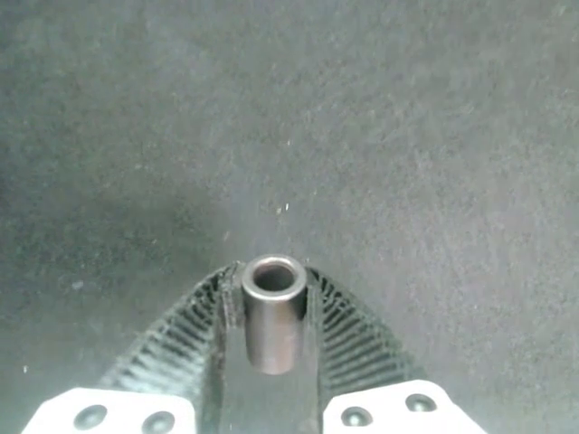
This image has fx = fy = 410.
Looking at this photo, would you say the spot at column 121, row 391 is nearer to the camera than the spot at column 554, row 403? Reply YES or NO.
YES.

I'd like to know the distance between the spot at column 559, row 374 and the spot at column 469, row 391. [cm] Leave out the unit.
4.4

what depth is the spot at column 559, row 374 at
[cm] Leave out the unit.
19.2

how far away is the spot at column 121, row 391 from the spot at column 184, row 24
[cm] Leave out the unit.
14.5

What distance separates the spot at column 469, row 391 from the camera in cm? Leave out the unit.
19.1

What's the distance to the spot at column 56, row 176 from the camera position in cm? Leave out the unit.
17.4

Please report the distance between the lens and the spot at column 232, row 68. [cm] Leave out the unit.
17.3

